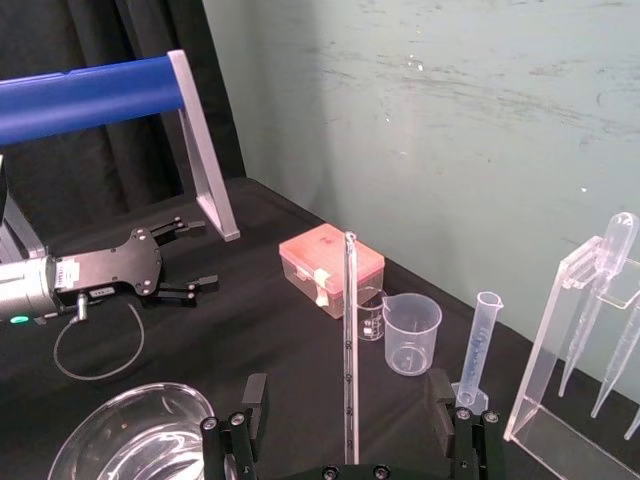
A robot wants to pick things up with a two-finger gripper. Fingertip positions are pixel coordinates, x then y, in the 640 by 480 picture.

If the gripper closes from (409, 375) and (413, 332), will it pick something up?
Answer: Yes

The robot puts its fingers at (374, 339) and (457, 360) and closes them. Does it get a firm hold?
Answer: No

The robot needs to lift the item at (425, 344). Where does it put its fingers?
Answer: [[381, 368], [446, 332]]

